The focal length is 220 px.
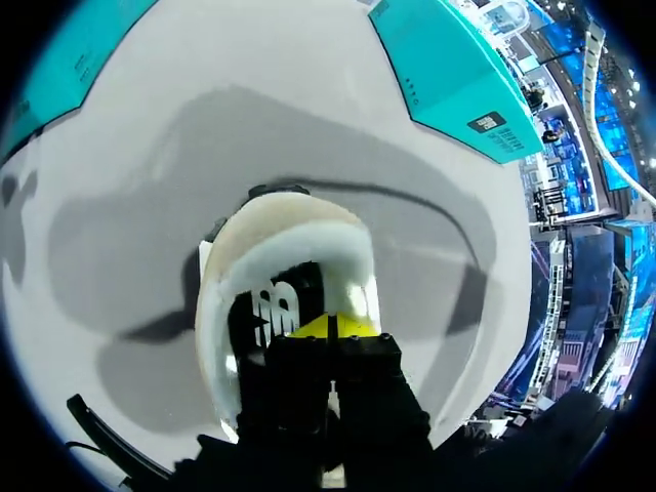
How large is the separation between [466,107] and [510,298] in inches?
17.71

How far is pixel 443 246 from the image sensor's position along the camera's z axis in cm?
25.1

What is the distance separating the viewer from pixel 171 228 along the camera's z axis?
126 millimetres

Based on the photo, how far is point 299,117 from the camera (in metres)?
0.178

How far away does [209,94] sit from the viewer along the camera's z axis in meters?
0.141

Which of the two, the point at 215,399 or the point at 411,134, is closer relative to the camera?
the point at 215,399

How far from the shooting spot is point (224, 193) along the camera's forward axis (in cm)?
14.7

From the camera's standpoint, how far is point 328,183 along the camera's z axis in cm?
18.6

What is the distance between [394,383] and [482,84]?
0.275 meters

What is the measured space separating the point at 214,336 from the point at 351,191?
0.163 metres

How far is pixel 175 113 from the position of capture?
127 mm

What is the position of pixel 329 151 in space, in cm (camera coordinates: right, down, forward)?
(-0.3, -7.8, 18.9)

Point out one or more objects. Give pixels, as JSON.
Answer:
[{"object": "black insole", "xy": [275, 306]}]

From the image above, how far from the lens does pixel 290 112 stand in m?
0.174

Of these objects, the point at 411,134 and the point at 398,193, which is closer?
the point at 398,193

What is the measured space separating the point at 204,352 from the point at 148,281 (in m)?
0.098

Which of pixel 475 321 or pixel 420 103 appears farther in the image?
pixel 475 321

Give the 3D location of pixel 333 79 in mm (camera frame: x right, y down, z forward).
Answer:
(1, -178, 200)
